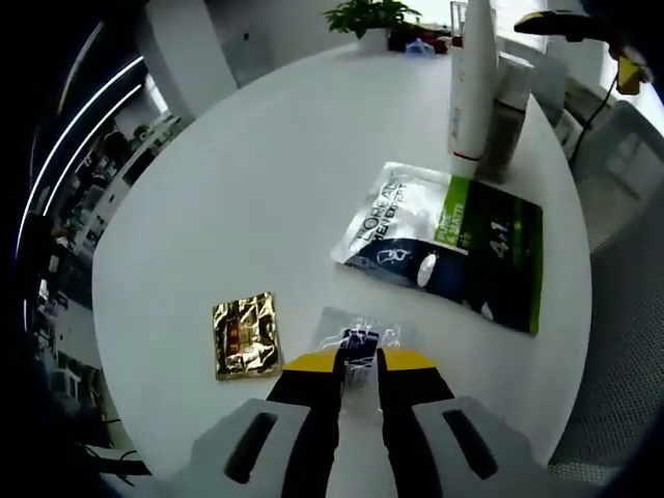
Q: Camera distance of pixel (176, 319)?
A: 15.9 cm.
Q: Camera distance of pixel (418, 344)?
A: 12.1 cm.
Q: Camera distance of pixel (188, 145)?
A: 41.7 cm.
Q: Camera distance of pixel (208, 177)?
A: 27.2 cm.
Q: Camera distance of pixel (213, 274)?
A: 17.6 cm.
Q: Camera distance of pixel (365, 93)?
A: 32.0 cm.
